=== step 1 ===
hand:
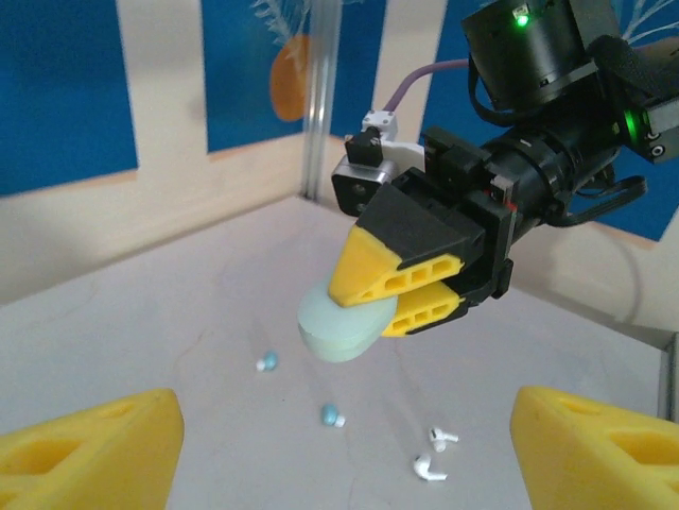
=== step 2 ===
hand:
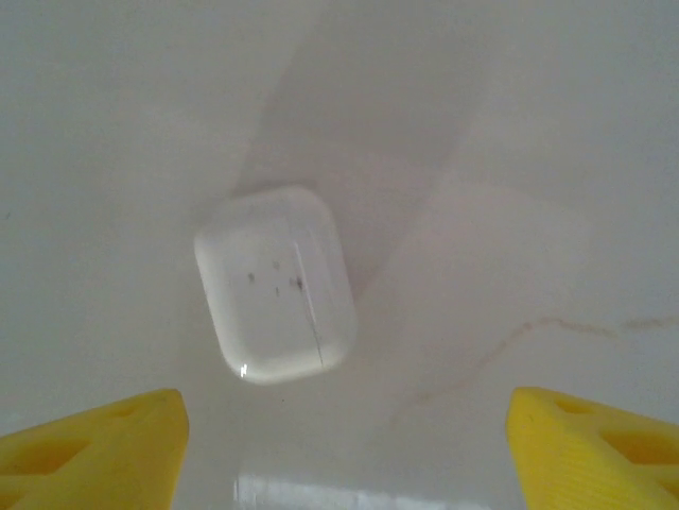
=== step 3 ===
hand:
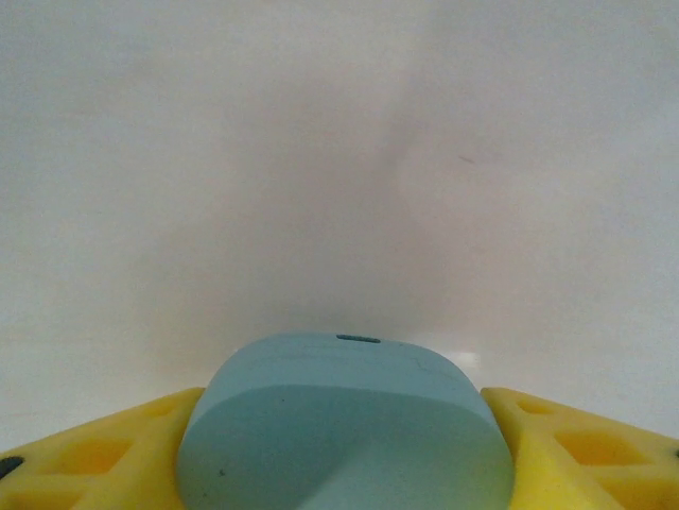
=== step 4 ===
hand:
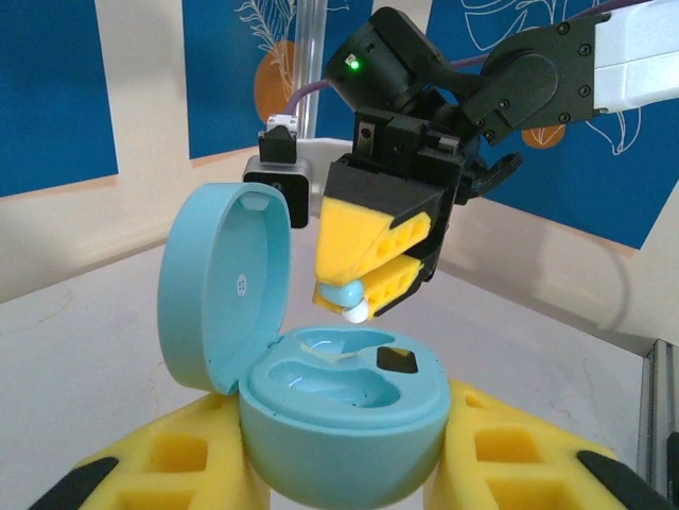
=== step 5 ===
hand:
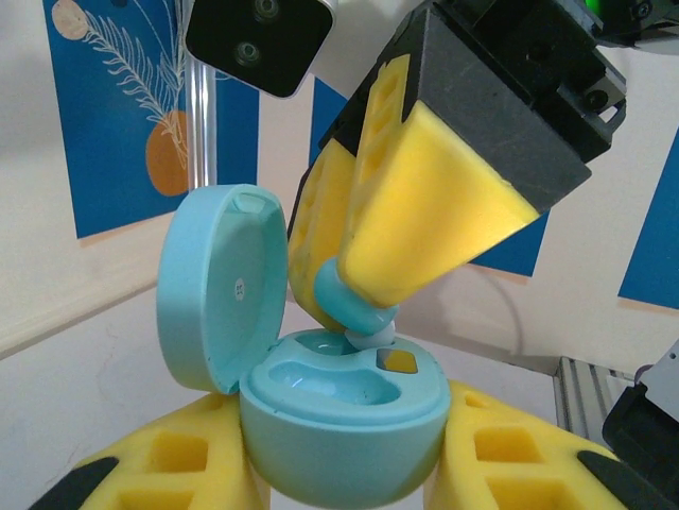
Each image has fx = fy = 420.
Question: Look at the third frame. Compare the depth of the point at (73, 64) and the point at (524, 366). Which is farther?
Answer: The point at (524, 366), by depth.

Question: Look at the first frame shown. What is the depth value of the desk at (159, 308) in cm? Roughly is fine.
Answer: Roughly 55 cm.

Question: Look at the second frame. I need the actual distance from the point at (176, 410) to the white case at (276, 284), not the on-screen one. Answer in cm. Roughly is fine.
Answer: Roughly 5 cm.

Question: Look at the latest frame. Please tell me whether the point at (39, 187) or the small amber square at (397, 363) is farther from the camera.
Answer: The point at (39, 187) is deeper.

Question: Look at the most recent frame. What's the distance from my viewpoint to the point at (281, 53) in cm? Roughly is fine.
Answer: The depth is 14 cm.

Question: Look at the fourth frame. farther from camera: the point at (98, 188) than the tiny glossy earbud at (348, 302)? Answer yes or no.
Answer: Yes.

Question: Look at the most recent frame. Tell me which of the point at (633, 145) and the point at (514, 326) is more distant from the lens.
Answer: The point at (514, 326), I'd say.

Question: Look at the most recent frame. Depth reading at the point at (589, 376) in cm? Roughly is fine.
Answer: It's 65 cm away.

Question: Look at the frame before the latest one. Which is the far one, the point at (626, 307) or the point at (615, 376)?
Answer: The point at (626, 307) lies farther out.

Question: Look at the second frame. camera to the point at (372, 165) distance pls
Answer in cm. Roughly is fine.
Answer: Roughly 14 cm from the viewpoint.

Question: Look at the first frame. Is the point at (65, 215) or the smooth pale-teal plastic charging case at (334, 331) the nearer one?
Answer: It's the smooth pale-teal plastic charging case at (334, 331).

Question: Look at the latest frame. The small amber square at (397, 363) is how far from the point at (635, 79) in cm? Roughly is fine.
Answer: It comes to 66 cm.

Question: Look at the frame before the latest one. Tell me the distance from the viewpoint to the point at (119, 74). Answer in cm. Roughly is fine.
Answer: 56 cm from the camera.

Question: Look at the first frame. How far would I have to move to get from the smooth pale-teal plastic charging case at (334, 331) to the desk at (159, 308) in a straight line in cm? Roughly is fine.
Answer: Somewhere around 43 cm.

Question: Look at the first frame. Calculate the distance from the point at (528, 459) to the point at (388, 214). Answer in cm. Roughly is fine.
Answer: Around 14 cm.

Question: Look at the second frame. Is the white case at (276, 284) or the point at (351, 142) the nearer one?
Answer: The white case at (276, 284), by the look of it.

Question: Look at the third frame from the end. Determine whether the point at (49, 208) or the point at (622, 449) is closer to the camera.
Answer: The point at (622, 449) is the nearer one.

